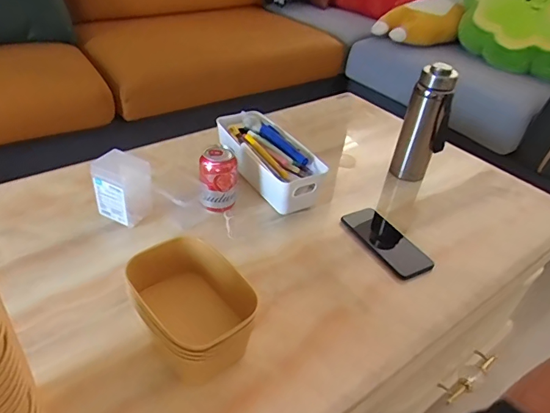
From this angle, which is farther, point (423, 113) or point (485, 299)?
point (423, 113)

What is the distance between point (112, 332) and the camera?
558 mm

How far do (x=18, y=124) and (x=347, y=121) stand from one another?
96.0cm

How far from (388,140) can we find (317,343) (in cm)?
66.7

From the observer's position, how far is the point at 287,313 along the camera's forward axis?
61.4cm

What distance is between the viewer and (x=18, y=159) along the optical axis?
133.4 centimetres

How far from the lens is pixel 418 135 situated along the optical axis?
2.836 ft

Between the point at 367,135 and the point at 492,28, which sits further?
the point at 492,28

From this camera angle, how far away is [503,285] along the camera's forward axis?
684 mm

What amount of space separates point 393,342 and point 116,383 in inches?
14.08

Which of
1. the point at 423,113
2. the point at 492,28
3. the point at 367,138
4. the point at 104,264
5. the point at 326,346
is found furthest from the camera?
the point at 492,28

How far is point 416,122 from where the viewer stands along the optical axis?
84.9 cm

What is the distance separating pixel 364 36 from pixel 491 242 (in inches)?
47.83

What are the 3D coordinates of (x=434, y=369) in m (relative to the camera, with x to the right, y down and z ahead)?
(0.301, 0.308, 0.848)

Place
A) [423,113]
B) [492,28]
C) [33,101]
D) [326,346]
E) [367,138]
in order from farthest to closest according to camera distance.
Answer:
[492,28] > [33,101] > [367,138] > [423,113] > [326,346]

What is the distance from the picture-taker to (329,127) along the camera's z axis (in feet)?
3.645

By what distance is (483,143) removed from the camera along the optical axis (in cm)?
151.5

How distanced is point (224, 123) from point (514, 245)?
57.8 cm

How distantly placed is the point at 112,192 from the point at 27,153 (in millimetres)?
849

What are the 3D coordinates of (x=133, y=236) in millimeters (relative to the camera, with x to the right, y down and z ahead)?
(-235, 49, 718)

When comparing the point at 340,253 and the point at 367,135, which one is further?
the point at 367,135

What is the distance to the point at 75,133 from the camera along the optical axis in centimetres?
136.5

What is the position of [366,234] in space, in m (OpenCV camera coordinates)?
(0.218, 0.066, 1.063)
